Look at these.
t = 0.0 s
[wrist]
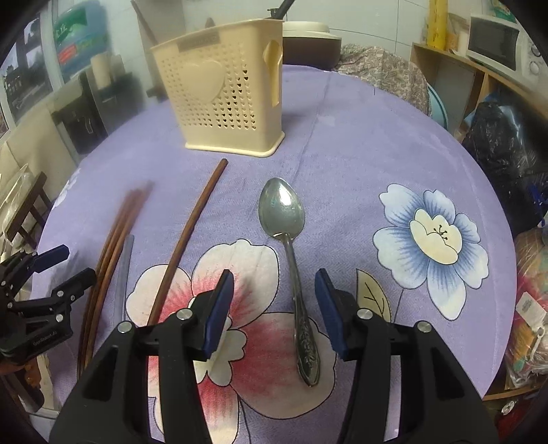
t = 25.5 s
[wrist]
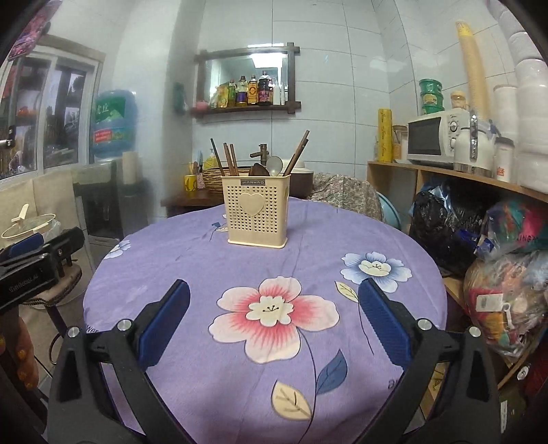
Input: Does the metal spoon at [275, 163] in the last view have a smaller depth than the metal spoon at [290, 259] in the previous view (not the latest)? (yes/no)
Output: No.
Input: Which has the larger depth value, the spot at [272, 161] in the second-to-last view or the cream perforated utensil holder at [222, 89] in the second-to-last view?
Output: The spot at [272, 161] in the second-to-last view.
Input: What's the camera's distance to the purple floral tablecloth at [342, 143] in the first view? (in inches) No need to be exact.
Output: 9 inches.
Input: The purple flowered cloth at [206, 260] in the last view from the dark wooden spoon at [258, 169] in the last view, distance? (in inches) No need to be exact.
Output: 9 inches.
